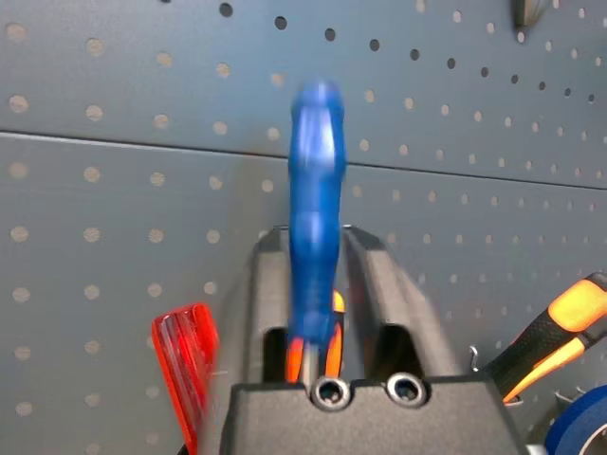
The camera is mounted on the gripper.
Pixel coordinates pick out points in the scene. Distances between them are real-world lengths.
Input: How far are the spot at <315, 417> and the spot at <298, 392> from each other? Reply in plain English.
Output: The spot at <315, 417> and the spot at <298, 392> are 0.7 cm apart.
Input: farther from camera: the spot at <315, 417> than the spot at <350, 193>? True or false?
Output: false
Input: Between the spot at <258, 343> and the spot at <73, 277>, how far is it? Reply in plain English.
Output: The Euclidean distance from the spot at <73, 277> to the spot at <258, 343> measures 9.1 cm.
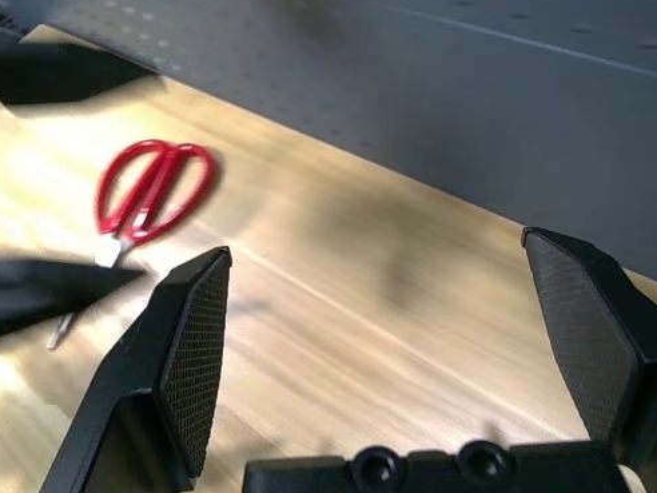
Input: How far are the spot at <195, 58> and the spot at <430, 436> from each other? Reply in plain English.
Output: The spot at <195, 58> and the spot at <430, 436> are 29.6 cm apart.
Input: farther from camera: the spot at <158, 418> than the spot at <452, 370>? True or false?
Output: false
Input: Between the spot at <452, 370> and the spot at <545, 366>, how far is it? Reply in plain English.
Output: The Euclidean distance from the spot at <545, 366> to the spot at <452, 370> measures 4.9 cm.
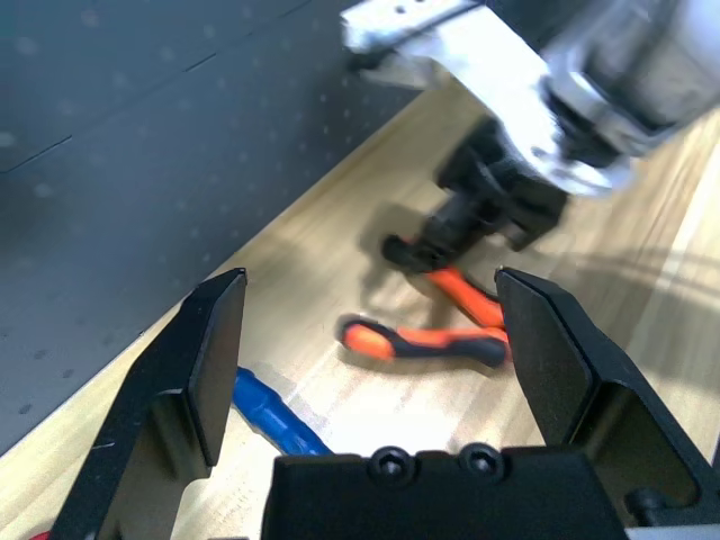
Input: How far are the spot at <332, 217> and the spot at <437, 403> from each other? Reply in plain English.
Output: The spot at <332, 217> and the spot at <437, 403> are 16.2 cm apart.
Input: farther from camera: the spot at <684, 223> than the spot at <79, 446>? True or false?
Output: true
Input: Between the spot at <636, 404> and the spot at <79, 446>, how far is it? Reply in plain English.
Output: The Euclidean distance from the spot at <79, 446> to the spot at <636, 404> measures 28.0 cm.
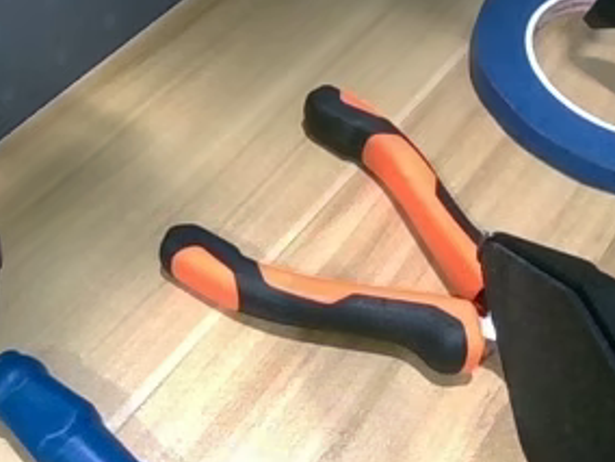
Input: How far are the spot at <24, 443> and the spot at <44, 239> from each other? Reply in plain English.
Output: The spot at <24, 443> and the spot at <44, 239> are 7.8 cm apart.
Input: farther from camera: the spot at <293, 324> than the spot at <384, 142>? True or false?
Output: false
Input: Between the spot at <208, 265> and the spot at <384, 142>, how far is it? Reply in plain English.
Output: The Euclidean distance from the spot at <384, 142> to the spot at <208, 265> measures 8.3 cm.
